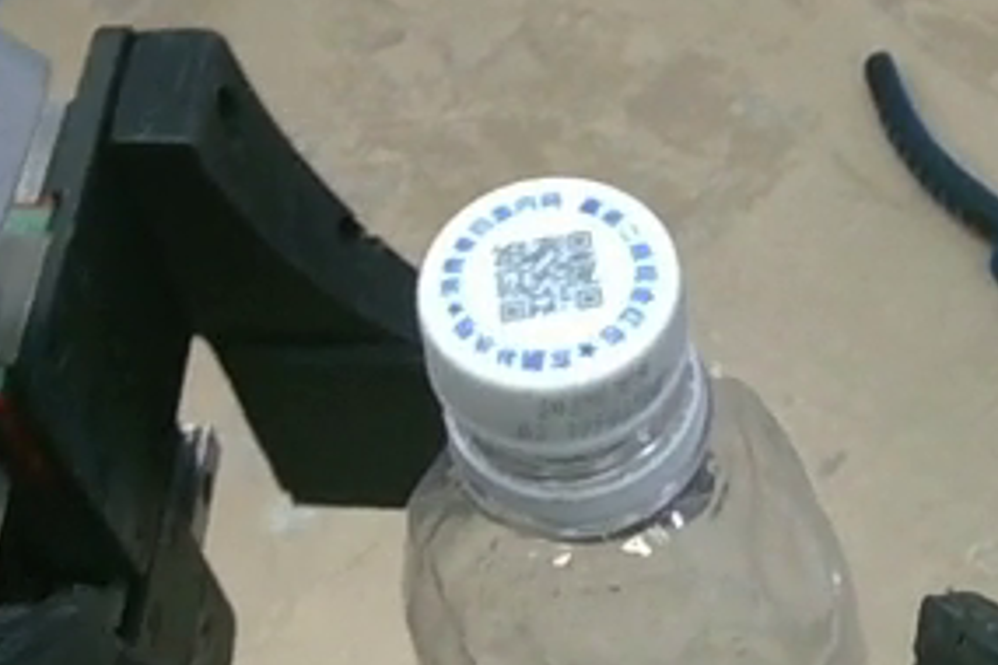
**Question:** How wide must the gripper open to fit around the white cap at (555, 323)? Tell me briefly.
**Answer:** The true width of the white cap at (555, 323) is 0.03 meters.

